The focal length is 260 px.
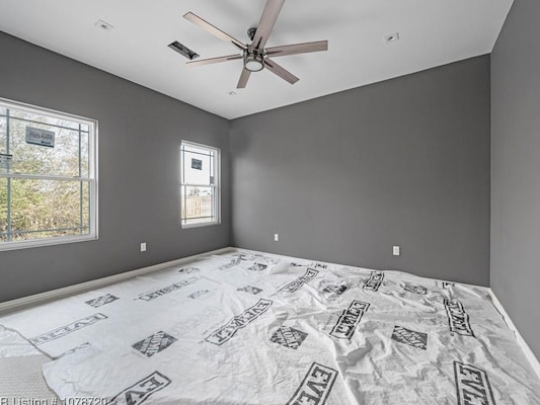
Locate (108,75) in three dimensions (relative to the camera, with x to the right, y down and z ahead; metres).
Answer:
(-2.03, -1.61, 3.26)

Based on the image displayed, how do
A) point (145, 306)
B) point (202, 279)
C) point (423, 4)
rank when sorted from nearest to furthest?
point (423, 4), point (145, 306), point (202, 279)

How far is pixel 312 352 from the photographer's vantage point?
1.80 meters

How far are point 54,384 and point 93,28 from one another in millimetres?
2874

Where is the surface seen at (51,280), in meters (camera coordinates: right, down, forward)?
(-2.33, 0.83, 2.80)

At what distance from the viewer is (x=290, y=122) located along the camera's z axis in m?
4.29

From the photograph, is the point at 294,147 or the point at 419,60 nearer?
the point at 419,60

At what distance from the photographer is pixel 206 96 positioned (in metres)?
3.97

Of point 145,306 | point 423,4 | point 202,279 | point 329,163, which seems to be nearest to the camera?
point 423,4

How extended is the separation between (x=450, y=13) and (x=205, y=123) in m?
3.62

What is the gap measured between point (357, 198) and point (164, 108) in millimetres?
3166

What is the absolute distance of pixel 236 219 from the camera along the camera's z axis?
4.99 m

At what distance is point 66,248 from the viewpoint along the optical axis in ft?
9.59

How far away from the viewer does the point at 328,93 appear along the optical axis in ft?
12.7

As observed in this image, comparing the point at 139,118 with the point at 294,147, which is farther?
the point at 294,147

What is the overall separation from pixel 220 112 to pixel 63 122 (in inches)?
93.6

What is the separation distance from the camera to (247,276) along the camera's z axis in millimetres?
3418

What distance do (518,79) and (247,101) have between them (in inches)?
128

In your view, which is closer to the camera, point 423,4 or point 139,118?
point 423,4

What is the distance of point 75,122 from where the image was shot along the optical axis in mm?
3044

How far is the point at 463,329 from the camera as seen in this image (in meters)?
2.05

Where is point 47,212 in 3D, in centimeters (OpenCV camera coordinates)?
(-244, 10, 287)

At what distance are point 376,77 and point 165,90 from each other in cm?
296
